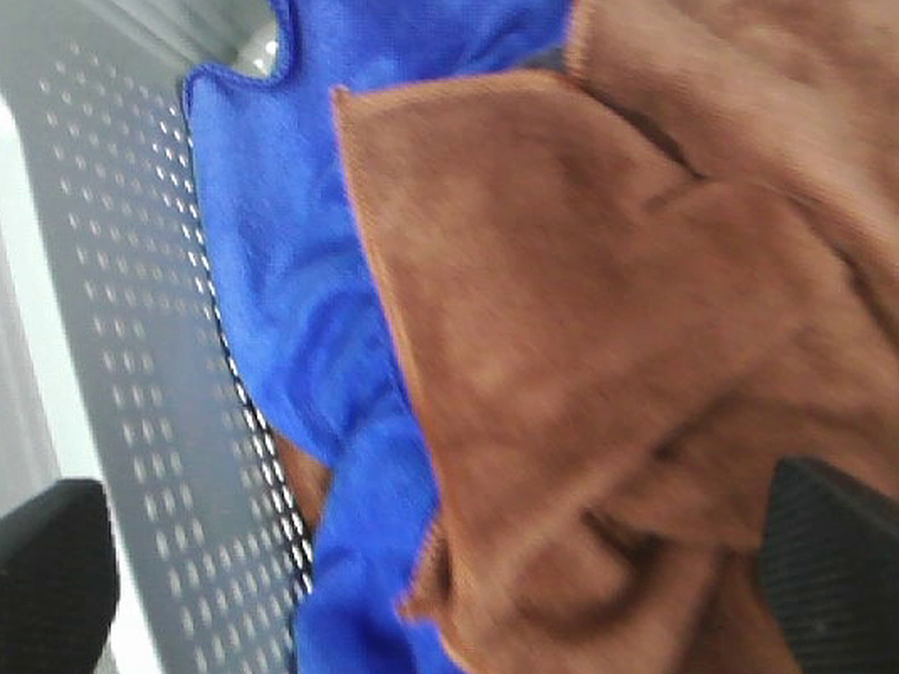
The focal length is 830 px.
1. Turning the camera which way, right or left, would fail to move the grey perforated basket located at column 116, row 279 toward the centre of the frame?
right
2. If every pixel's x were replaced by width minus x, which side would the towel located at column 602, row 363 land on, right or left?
left
